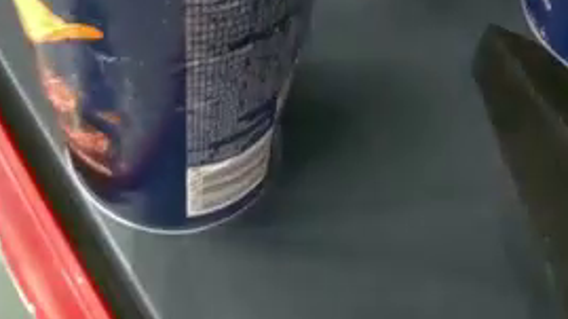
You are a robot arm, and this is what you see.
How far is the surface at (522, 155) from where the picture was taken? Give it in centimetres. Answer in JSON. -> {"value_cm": 12.0}
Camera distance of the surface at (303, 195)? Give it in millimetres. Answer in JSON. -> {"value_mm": 212}
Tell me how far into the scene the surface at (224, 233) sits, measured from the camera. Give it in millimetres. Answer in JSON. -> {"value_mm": 205}
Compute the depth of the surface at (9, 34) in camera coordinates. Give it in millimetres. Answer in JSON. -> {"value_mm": 226}
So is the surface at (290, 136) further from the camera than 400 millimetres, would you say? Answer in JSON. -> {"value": false}
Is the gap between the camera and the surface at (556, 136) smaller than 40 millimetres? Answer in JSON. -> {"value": false}
